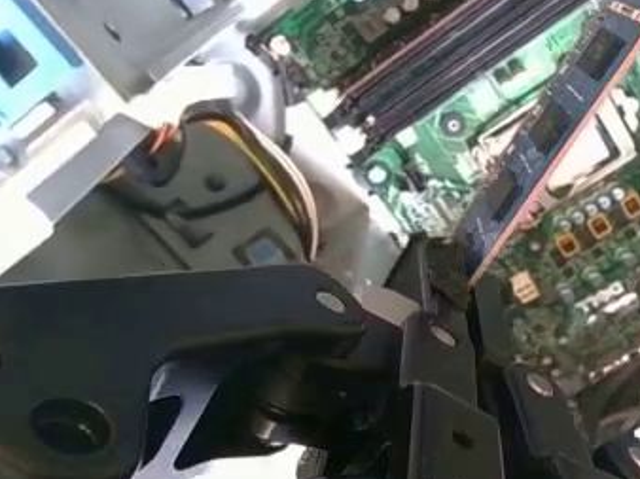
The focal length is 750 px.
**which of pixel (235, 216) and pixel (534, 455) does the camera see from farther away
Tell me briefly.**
The farther one is pixel (235, 216).

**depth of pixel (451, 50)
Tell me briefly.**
The depth is 333 millimeters.

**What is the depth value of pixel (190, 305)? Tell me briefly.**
The depth is 96 millimeters.

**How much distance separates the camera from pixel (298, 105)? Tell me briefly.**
Approximately 361 millimeters.

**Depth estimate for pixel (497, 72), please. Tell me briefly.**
Its depth is about 343 millimeters.

